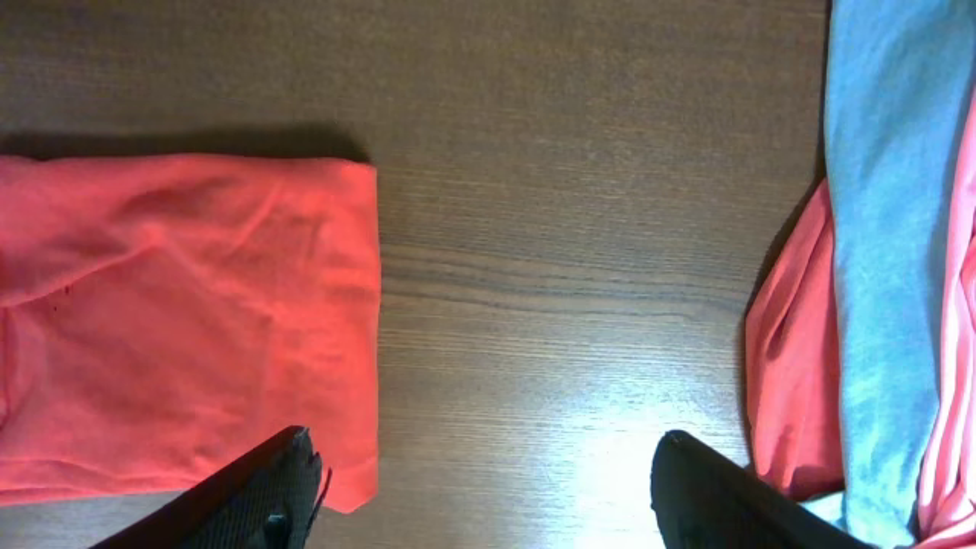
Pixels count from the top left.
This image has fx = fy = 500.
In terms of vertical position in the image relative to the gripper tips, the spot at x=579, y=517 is further down.
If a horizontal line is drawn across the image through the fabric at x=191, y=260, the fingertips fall below it.
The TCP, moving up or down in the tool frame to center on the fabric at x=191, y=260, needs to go 2.5 cm down.
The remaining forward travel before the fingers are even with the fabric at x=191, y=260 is 15.4 cm.
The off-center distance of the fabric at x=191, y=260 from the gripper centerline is 14.7 cm left.
